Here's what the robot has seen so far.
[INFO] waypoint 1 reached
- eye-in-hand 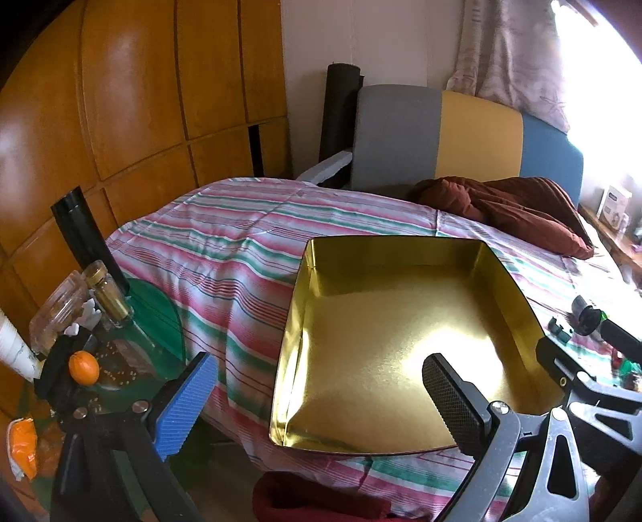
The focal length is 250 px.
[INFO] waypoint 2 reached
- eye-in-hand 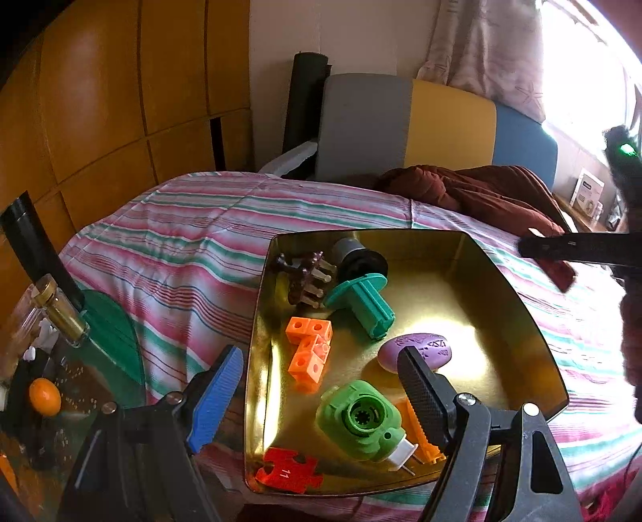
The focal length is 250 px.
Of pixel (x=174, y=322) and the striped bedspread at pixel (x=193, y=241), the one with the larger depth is the striped bedspread at pixel (x=193, y=241).
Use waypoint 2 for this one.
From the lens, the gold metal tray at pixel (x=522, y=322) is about 19.9 cm away.
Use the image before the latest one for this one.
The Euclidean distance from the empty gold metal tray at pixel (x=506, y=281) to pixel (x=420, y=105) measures 90.8 cm.
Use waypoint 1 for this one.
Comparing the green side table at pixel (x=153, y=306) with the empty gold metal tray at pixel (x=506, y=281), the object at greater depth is the green side table.
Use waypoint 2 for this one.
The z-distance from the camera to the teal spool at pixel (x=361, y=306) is 23.6 cm.
